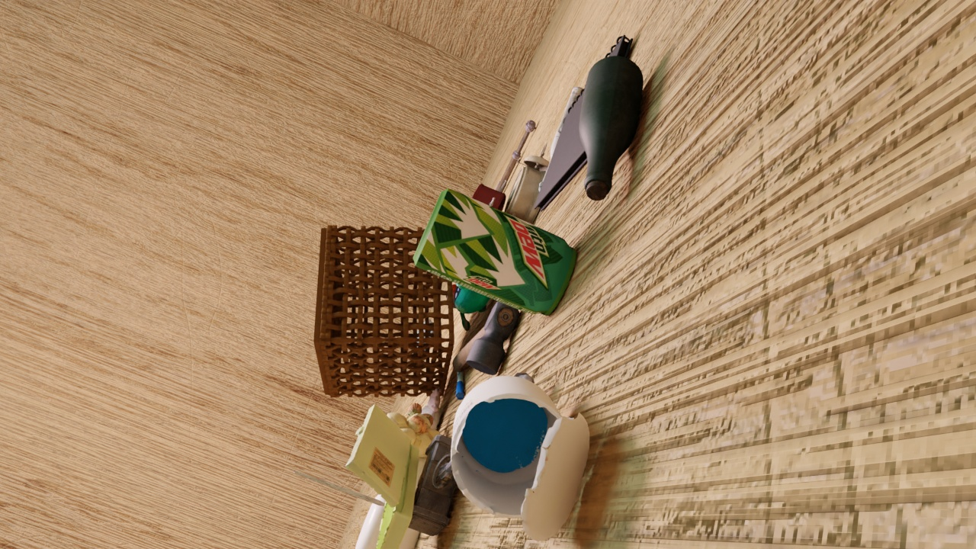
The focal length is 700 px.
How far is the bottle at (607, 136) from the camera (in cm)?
63.5
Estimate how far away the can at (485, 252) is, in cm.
68.8
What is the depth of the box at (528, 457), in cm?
42.7
